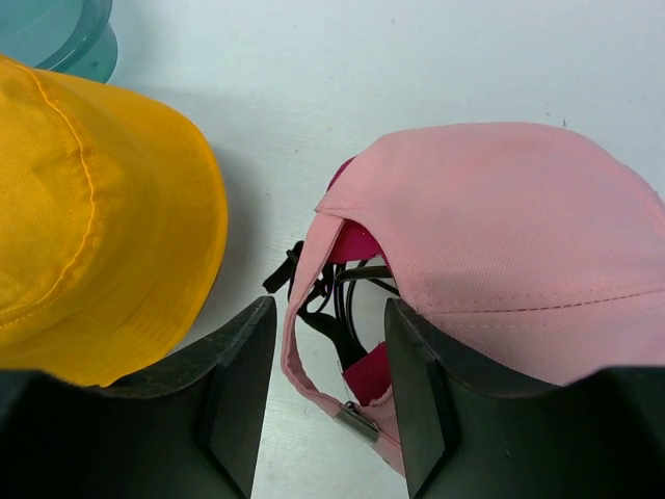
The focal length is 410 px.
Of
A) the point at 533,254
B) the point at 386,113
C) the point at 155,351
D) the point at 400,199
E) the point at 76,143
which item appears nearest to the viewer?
the point at 533,254

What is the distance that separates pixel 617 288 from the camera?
0.438ft

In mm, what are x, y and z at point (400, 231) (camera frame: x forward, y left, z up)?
(161, -28, 7)

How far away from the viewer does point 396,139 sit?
0.193m

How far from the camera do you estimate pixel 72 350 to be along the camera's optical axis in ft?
0.809

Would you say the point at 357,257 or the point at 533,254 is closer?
the point at 533,254

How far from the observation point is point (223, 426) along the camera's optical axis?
0.083 metres

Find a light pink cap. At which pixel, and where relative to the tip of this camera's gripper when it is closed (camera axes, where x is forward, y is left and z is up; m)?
[499,218], offset (0.000, -0.065, 0.029)

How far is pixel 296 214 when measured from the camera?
391mm

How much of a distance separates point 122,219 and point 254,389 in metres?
0.135

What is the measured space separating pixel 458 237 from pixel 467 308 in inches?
1.04

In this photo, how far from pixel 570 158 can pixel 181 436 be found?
0.534ft

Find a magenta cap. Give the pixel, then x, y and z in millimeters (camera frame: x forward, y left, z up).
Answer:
[358,242], at (179, -13, 2)

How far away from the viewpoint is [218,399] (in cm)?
7.9

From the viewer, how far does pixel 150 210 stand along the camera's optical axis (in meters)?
0.227

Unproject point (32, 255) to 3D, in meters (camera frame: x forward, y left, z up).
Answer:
(0.177, 0.130, -0.003)

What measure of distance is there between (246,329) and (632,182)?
5.93 inches

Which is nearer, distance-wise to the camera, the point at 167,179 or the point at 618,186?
the point at 618,186

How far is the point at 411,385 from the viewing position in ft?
0.318
